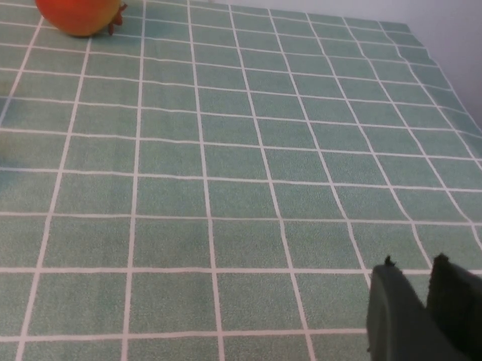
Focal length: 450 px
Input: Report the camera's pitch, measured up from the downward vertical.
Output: 48 degrees.
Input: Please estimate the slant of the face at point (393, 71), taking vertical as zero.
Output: 90 degrees.
